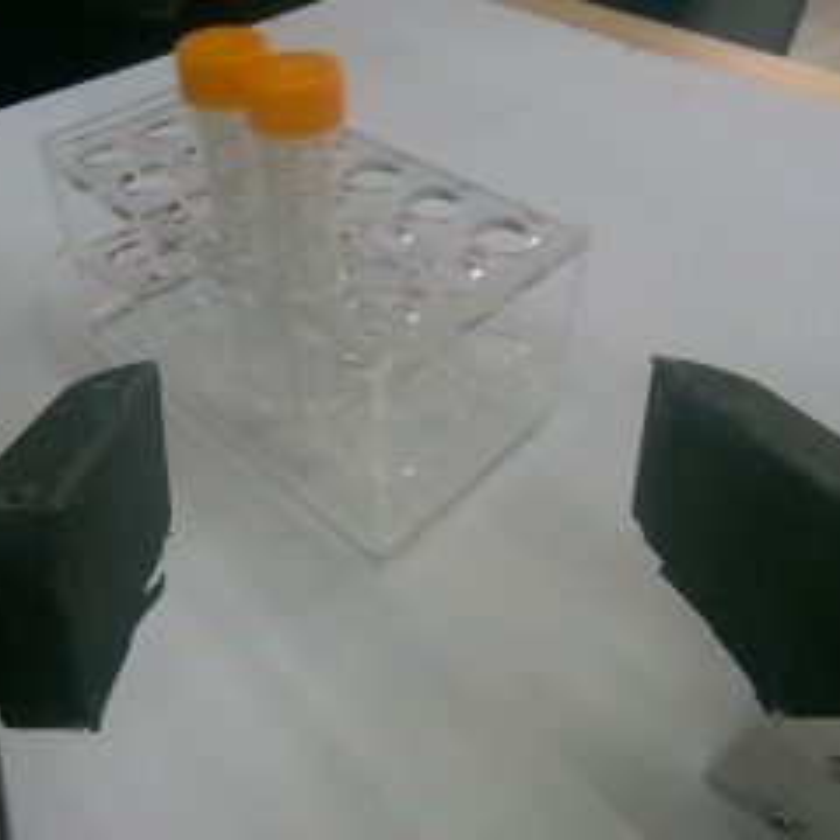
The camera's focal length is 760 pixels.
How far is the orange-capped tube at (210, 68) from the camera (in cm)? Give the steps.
Actual size ≈ 1.6 cm
Edges: (176, 68), (250, 68)
Size in pixels = 250 − 176 = 74 px
Depth = focal length × actual size / size in pixels = 760 × 1.6 / 74 = 16.4 cm
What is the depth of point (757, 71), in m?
0.484
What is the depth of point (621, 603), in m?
0.205
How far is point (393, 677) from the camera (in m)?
0.192
